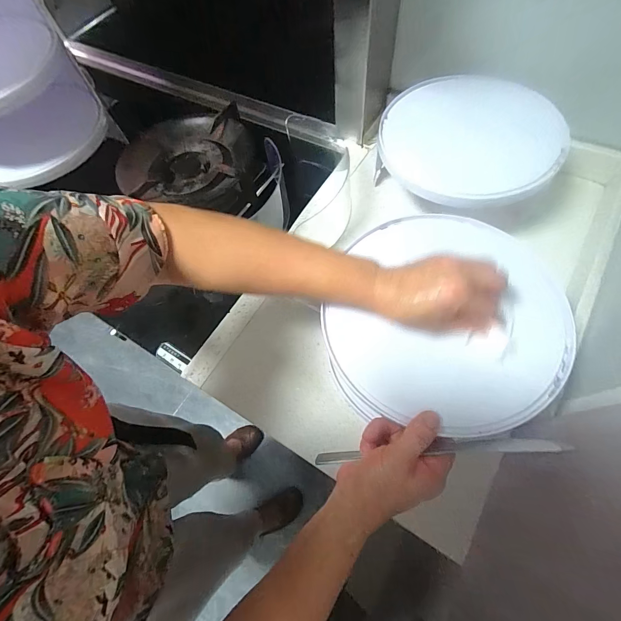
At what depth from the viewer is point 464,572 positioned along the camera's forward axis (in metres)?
0.594

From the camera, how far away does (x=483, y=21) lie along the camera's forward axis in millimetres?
516

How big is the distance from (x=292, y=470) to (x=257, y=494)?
0.135 metres

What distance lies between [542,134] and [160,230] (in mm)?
554

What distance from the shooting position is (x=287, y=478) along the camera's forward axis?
109.2 cm

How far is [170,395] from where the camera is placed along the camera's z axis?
49.14 inches

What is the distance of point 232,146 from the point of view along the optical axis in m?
0.589

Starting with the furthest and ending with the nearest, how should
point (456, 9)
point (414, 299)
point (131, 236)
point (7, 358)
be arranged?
1. point (456, 9)
2. point (414, 299)
3. point (131, 236)
4. point (7, 358)

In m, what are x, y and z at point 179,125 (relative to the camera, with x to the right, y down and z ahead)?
(-0.245, -0.347, 0.600)

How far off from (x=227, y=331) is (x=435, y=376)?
289mm

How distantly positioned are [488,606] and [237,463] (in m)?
0.805

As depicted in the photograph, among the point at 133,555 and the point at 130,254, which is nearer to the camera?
the point at 130,254

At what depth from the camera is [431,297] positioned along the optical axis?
10.75 inches

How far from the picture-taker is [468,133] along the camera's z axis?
518 millimetres

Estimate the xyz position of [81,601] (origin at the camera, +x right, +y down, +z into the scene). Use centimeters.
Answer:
(-13.4, 17.1, 18.7)

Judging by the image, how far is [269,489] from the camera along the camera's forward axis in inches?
42.41

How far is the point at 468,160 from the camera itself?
1.770 ft

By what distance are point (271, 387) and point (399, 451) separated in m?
0.208

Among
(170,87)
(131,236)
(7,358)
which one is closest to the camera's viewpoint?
(7,358)

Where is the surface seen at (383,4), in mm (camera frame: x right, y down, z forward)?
(123, -518, 540)

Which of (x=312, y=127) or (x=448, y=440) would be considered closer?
(x=448, y=440)

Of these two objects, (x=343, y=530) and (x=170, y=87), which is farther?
(x=170, y=87)
